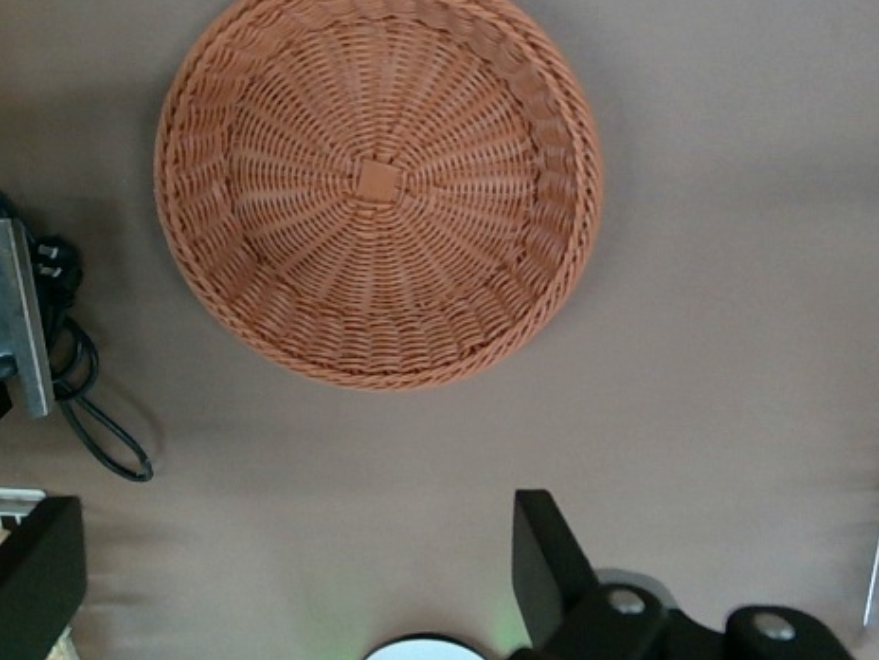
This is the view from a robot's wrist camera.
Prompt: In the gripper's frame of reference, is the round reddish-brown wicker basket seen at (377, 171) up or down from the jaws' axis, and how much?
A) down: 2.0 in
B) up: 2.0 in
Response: B

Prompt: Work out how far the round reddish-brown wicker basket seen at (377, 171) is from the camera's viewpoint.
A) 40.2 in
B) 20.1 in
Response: B

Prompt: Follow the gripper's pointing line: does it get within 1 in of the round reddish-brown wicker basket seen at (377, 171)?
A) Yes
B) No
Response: B

